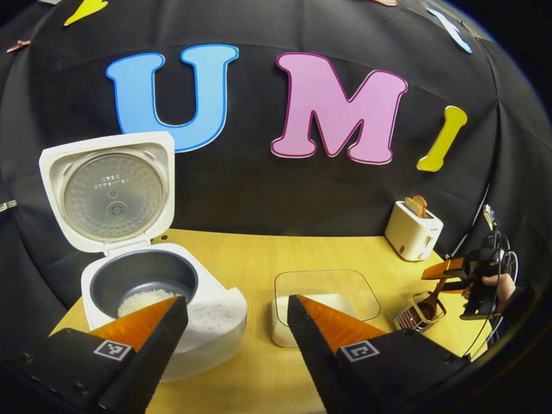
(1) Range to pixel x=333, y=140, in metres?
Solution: roughly 0.50 metres
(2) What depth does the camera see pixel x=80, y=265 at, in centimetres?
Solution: roughly 55 centimetres
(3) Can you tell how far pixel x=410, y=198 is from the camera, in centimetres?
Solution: roughly 65 centimetres
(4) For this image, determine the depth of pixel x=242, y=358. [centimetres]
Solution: roughly 31 centimetres
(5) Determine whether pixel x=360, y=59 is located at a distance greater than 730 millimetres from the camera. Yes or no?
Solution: no
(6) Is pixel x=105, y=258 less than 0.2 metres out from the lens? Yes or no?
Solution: no
